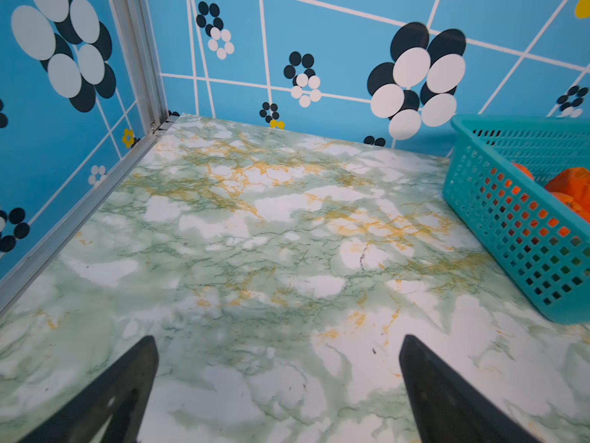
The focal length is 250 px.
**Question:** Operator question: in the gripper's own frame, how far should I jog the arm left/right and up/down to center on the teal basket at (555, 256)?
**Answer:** 278 mm to the right; 62 mm down

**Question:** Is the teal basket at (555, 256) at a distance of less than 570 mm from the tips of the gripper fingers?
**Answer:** yes

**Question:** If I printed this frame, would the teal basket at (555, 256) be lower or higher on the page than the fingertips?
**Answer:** higher

